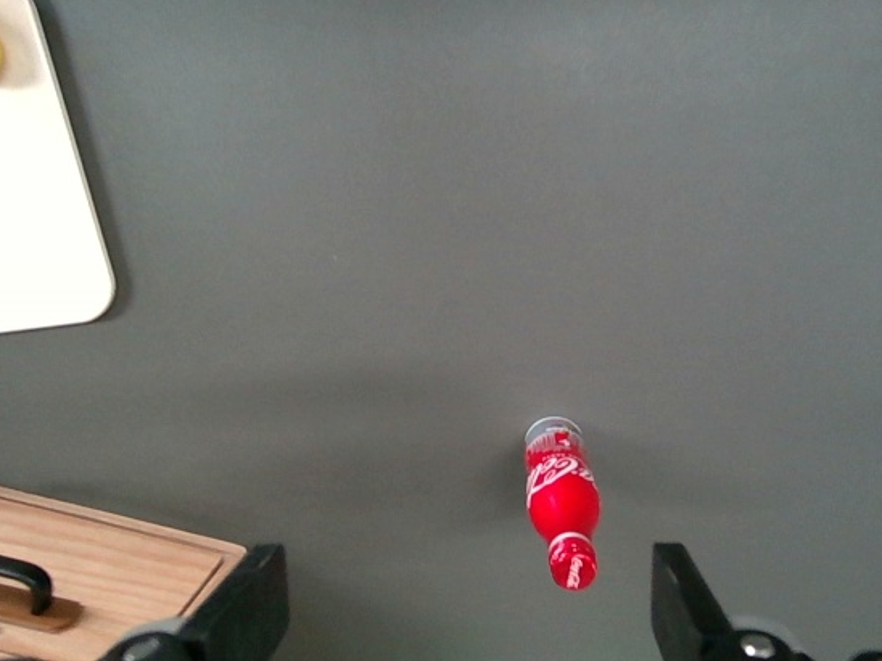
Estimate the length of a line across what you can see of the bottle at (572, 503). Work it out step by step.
Real size: about 5.1 cm
Endpoints: (526, 505), (600, 502)
Apparent size = sqrt((600 - 526)^2 + (505 - 502)^2) = 74 px
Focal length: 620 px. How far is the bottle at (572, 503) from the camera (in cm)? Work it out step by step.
Distance = focal length * real size / apparent size = 620 * 5.1 / 74 = 42.7 cm
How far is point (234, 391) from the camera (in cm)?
53.0
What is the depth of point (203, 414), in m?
0.535
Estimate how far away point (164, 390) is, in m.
0.529
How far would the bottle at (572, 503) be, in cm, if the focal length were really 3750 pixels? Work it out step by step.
Distance = focal length * real size / apparent size = 3750 * 5.1 / 74 = 258.4 cm
